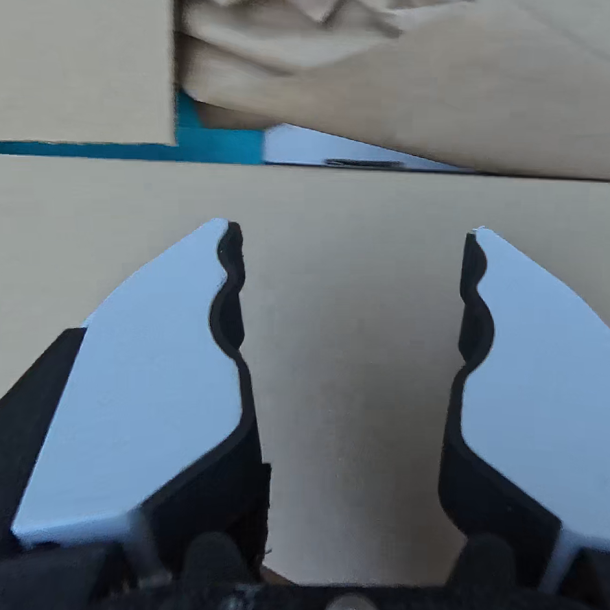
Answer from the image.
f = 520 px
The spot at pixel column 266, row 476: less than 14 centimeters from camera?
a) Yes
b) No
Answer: b)
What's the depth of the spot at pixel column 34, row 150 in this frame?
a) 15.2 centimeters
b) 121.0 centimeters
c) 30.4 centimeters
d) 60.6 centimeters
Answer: c)
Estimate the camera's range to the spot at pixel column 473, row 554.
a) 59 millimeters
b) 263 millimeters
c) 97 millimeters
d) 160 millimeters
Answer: a)
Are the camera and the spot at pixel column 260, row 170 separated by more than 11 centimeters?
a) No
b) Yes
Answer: b)
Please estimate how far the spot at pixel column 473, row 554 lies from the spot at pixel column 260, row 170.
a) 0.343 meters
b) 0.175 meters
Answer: b)
